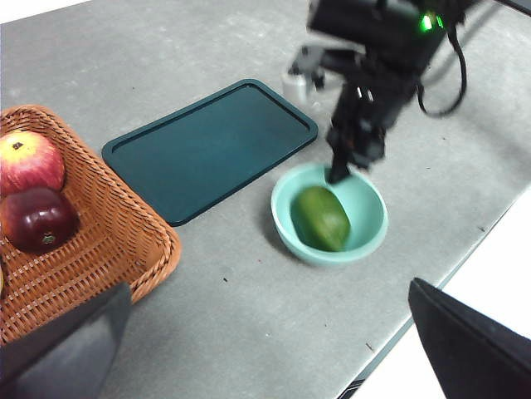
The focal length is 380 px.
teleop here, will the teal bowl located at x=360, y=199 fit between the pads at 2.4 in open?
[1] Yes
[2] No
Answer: 2
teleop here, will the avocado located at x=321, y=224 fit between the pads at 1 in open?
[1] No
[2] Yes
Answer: 1
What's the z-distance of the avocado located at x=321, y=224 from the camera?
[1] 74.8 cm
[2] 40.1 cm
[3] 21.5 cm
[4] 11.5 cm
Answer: 2
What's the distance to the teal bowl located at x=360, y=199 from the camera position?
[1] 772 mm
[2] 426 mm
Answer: 2
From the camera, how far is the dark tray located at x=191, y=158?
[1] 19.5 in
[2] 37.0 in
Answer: 1
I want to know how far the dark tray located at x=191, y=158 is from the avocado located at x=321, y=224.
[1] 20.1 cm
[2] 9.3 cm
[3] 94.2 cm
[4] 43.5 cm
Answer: 1
